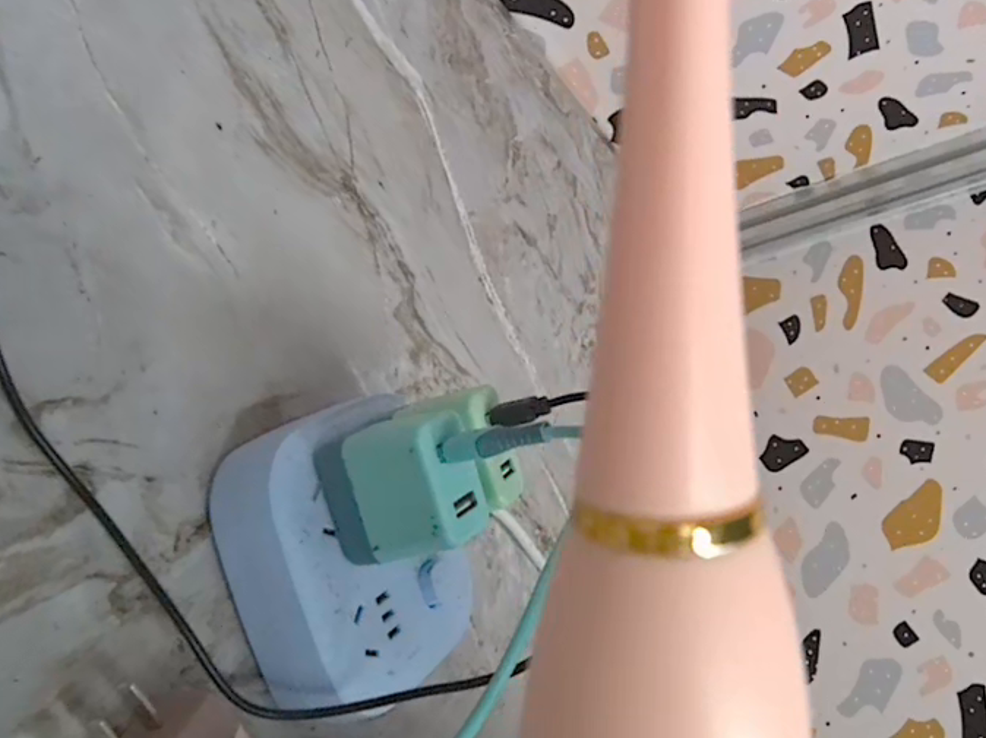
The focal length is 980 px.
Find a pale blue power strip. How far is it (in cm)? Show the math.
Position in the image: (348, 627)
Edges: (289, 424), (393, 691)
Span in pixels = √((393 - 289)² + (691 - 424)²) = 287 px
Real span ≈ 9.3 cm
Distance = focal length · real span / span in pixels = 980 · 9.3 / 287 = 31.8 cm
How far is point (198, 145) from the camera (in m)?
0.352
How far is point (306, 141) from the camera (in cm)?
41.0
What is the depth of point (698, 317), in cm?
6.5
